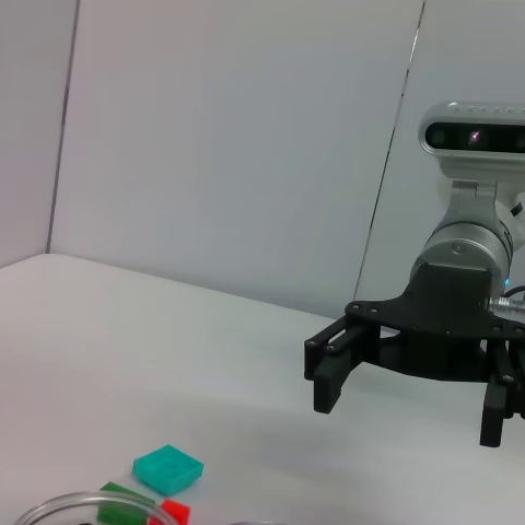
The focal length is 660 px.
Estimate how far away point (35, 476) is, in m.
0.406
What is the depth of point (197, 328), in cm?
70.2
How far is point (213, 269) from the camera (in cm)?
85.1
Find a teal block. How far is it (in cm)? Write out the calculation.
Pixel: (167, 469)
Edges: (143, 455), (191, 485)
Apparent span = √((191 − 143)² + (485 − 455)²) = 57 px
Real span ≈ 3.6 cm
Depth = focal length × real span / apparent span = 660 × 3.6 / 57 = 41.7 cm
